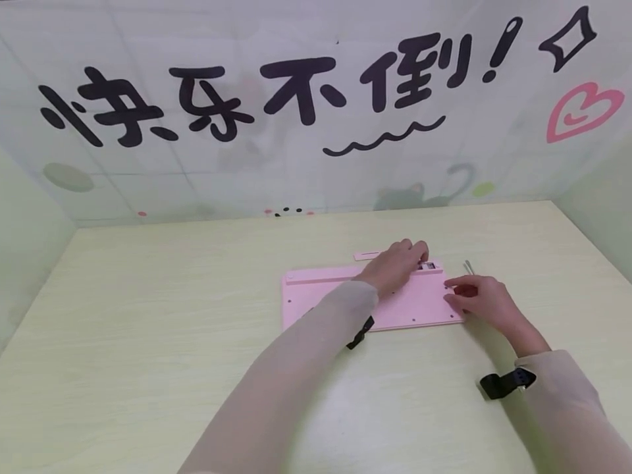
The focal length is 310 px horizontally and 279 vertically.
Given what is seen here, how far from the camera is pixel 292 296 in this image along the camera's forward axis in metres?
0.484

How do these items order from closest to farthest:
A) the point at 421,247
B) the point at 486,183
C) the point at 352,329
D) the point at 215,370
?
the point at 352,329
the point at 215,370
the point at 421,247
the point at 486,183

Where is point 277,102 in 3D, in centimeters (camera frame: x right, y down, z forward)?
(-5.0, -19.9, 41.4)

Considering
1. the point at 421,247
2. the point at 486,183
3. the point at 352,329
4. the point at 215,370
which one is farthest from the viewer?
the point at 486,183

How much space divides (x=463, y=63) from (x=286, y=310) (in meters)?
0.459

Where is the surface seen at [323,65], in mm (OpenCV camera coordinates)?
(10, -235, 377)

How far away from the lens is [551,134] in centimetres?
49.5

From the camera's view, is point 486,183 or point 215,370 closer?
point 215,370

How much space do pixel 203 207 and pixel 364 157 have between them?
311mm

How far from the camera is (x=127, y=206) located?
57.3cm

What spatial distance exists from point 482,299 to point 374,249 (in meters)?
0.206

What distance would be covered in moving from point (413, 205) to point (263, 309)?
1.243ft

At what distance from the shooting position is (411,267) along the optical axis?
0.440 m

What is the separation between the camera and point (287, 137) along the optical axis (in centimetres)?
46.4

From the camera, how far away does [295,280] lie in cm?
49.7

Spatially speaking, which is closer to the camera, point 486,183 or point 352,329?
point 352,329

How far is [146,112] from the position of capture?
41.9 cm

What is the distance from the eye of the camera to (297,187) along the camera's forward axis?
1.846 feet

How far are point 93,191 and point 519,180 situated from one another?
776 millimetres

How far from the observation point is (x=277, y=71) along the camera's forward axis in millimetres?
380

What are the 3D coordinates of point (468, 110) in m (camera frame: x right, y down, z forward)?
(0.240, -0.219, 0.462)

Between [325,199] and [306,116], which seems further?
[325,199]

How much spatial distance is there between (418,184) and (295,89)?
0.999 feet
